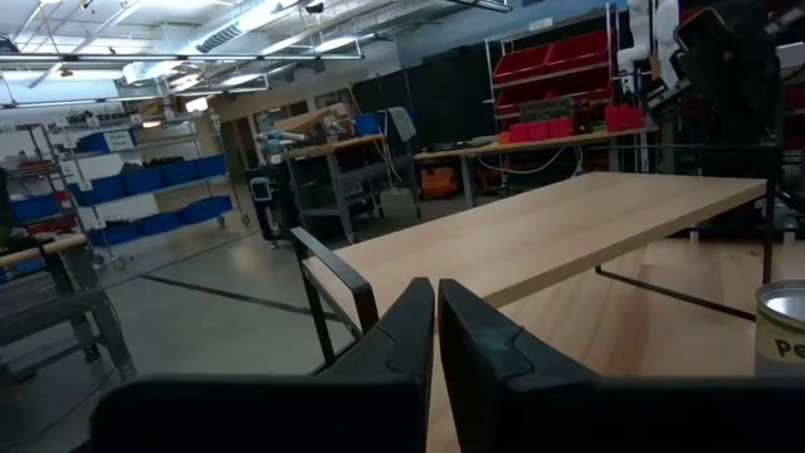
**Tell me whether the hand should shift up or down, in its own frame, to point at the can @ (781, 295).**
It's down.

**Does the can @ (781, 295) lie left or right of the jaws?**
right

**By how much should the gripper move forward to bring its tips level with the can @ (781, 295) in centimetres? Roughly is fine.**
15 centimetres more.

